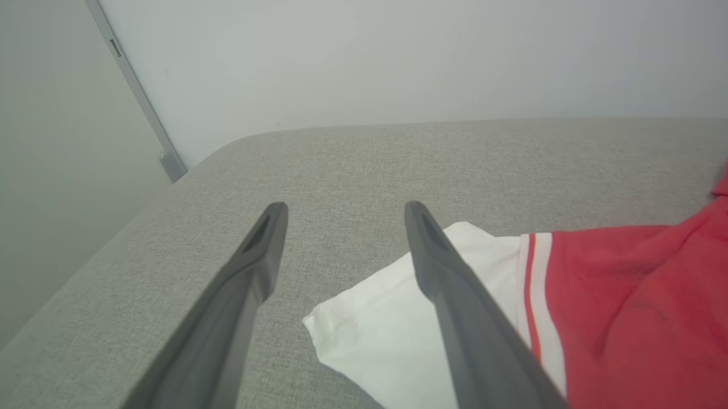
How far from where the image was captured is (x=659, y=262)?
17.1 centimetres

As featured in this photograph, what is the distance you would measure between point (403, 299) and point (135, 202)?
0.797 m

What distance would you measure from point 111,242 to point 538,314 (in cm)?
41.0

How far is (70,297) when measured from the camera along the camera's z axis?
259mm

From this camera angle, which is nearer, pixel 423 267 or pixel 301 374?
pixel 423 267

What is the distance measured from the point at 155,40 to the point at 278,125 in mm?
325

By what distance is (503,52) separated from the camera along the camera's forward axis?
0.516 meters

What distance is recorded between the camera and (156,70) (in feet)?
2.196

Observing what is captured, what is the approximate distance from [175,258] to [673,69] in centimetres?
78.4

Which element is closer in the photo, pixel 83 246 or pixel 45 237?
pixel 45 237

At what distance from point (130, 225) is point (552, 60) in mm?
691

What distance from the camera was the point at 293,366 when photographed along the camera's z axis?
179 mm

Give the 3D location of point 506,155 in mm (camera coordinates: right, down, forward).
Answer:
(151, -52, 314)

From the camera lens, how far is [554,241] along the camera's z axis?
0.645 ft

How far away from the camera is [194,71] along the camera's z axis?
65.5 cm

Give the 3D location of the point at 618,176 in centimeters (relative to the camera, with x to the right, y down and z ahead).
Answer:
(22.6, -2.5, 26.2)

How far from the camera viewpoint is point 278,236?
9.2 cm

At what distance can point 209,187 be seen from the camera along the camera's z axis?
360 mm

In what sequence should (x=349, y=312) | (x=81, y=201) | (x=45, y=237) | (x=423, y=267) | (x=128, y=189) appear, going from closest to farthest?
(x=423, y=267) → (x=349, y=312) → (x=45, y=237) → (x=81, y=201) → (x=128, y=189)

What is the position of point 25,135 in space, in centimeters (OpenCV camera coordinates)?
(-61.0, -12.2, 48.0)

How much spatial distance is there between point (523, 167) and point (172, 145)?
879mm

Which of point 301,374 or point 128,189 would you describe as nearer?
point 301,374

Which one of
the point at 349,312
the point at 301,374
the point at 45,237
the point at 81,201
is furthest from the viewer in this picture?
the point at 81,201
